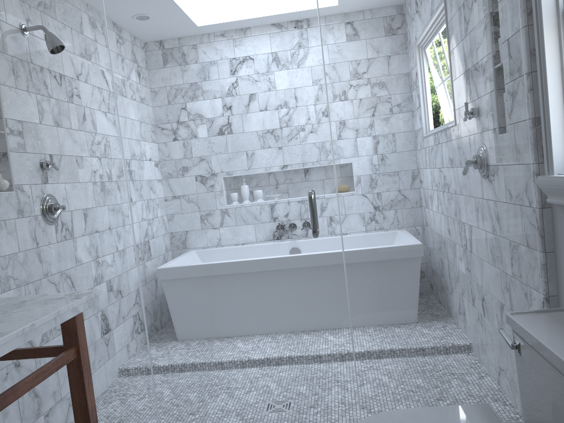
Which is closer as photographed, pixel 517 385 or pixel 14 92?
pixel 517 385

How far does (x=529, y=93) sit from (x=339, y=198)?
4.23 m

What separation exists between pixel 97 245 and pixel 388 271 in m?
2.99

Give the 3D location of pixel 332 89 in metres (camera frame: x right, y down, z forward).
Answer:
(0.67, -1.60, 6.42)

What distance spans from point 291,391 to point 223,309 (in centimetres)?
127

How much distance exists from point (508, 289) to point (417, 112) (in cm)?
280

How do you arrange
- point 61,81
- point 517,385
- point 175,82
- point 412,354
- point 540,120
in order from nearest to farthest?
point 540,120 → point 517,385 → point 412,354 → point 61,81 → point 175,82

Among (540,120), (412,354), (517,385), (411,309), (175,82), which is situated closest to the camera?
(540,120)

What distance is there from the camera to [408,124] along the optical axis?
6294 millimetres

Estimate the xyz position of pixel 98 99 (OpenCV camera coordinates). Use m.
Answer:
(-2.16, -1.32, 5.77)

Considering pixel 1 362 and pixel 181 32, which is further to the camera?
pixel 181 32

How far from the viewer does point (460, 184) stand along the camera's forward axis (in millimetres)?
4993

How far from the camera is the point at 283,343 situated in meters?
4.62

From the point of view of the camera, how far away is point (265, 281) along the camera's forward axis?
4962 mm

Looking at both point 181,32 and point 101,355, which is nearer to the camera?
point 101,355

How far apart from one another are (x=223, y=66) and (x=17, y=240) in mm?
3463

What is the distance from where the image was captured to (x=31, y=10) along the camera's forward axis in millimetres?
5605

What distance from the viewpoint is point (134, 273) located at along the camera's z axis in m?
5.24

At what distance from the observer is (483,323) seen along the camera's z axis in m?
4.45

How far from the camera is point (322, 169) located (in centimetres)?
618

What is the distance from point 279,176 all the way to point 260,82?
1333 millimetres

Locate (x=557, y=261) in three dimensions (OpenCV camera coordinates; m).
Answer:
(0.99, 0.18, 1.75)

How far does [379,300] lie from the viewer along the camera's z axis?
496cm
